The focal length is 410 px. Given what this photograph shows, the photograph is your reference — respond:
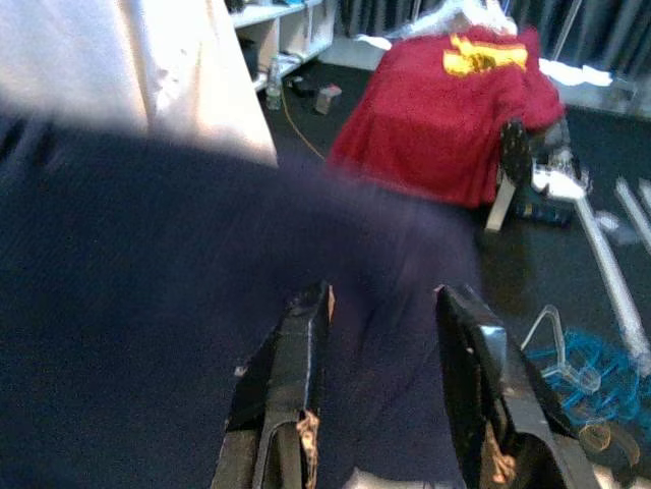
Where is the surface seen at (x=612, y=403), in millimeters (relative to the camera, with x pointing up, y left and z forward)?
(-359, -629, 906)

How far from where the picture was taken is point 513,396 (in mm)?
67

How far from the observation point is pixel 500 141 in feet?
3.326

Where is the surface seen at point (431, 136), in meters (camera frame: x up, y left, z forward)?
(0.278, -0.277, 1.090)

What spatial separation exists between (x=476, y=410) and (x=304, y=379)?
0.103ft

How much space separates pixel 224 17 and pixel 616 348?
1.148m

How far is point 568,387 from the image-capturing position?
926mm

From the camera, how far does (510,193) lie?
1237 mm

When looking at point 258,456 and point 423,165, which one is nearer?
point 258,456

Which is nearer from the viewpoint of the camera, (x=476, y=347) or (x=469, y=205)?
(x=476, y=347)

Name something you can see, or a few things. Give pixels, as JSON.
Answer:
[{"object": "navy cloth", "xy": [153, 284]}]

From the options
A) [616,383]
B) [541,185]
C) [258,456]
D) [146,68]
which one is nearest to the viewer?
[258,456]

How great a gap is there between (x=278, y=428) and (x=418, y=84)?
3.887 feet

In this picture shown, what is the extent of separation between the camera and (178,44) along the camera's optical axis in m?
0.270

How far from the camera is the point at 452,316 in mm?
91

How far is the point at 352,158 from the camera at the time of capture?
46.65 inches

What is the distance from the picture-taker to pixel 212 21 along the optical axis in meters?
0.289

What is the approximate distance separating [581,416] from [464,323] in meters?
1.016
